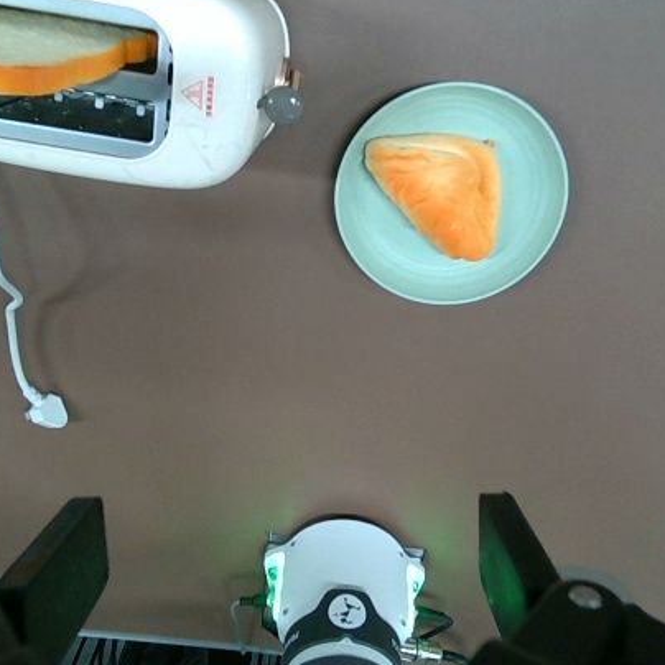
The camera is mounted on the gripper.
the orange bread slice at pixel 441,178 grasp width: 0.095 meters
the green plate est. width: 0.200 meters
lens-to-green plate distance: 0.580 meters
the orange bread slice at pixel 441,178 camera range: 0.515 meters
